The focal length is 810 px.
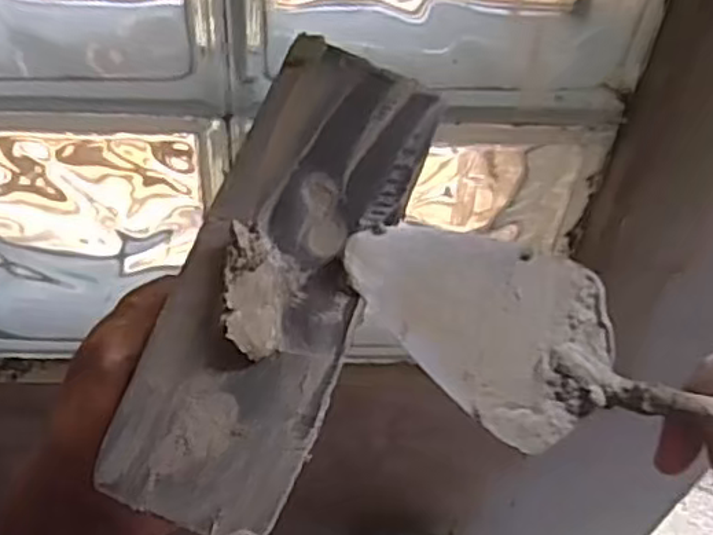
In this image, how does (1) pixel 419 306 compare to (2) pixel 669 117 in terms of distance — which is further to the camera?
(2) pixel 669 117

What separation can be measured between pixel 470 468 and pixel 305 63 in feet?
1.348

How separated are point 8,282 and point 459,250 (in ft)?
1.108

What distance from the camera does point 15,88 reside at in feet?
1.210

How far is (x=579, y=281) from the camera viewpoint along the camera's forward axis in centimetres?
30.6

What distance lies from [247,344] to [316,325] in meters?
0.024

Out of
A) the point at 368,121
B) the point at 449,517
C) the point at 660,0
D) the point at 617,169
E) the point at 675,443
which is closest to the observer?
the point at 368,121

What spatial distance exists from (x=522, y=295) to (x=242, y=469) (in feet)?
0.391

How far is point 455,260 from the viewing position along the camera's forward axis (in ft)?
0.915

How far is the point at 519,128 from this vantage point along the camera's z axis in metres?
0.390

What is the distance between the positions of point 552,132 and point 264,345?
20.7 centimetres

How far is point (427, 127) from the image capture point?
0.895 ft

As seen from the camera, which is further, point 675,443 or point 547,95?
point 547,95

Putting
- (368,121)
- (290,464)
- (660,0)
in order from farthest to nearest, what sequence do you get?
1. (660,0)
2. (368,121)
3. (290,464)

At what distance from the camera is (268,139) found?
0.266 metres

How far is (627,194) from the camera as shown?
0.402 metres

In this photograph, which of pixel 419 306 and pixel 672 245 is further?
pixel 672 245

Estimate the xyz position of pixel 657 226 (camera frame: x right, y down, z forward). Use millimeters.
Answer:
(151, -20, 419)

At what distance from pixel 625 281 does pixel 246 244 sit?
0.267 meters

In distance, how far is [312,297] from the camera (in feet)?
0.852

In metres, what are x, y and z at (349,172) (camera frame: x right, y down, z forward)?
(-0.003, -0.031, 0.268)

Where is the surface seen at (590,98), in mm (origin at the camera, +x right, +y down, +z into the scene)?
(105, -75, 378)

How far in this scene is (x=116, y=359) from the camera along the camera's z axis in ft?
0.846
